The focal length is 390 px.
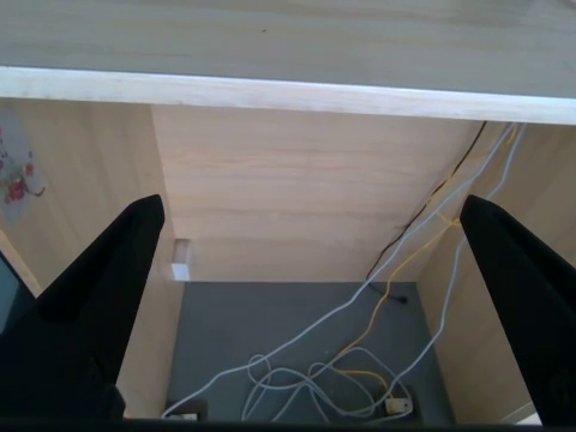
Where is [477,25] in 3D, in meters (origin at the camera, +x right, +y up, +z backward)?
(0.137, 0.137, -0.287)

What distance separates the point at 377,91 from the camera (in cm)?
23.2

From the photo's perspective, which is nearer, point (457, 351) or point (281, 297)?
point (457, 351)

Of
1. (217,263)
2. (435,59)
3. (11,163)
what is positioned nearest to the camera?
(435,59)

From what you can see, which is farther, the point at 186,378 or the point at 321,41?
the point at 186,378

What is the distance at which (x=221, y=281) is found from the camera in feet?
3.96

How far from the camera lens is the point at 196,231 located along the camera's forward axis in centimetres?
103.4

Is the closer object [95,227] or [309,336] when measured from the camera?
[95,227]

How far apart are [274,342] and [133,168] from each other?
0.65 metres

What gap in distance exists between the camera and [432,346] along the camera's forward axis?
1.13 meters

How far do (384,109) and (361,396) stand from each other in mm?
976

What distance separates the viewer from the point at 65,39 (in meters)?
0.24

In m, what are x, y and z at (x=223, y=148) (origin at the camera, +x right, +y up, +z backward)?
(-0.139, 0.144, -0.852)

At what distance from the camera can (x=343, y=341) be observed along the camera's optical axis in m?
1.12

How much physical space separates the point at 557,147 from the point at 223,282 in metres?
0.90

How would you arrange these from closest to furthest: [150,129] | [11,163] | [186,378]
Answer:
[11,163]
[150,129]
[186,378]

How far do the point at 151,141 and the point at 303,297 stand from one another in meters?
0.65

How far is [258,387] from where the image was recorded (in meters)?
1.02

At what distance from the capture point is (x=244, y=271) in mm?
1179

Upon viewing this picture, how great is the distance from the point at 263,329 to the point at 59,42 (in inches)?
38.79

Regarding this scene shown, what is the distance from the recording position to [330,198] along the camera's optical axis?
3.223 feet

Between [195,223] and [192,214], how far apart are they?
3.6 cm

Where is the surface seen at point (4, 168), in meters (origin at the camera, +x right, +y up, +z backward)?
(-0.242, 0.040, -0.333)
